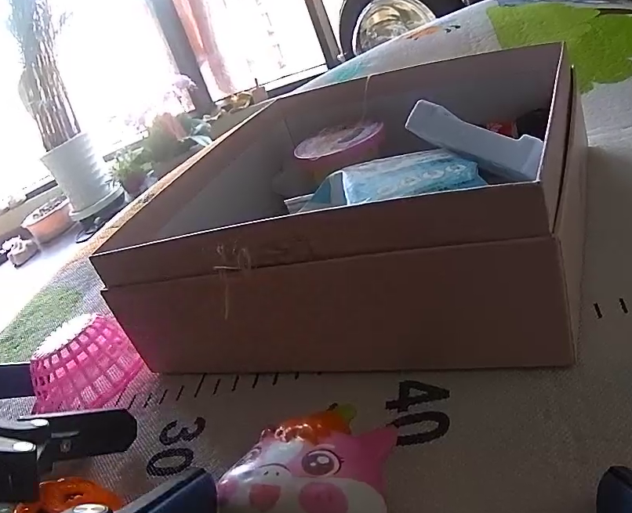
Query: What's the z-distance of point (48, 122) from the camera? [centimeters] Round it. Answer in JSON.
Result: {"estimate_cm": 264}
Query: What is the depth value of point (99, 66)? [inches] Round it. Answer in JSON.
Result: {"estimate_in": 112}
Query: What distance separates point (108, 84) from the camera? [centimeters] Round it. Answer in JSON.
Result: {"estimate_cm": 288}
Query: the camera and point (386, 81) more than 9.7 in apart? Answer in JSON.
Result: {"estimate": true}
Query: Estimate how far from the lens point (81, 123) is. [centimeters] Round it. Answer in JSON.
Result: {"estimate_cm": 285}
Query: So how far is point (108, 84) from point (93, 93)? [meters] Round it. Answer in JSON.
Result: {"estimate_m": 0.10}
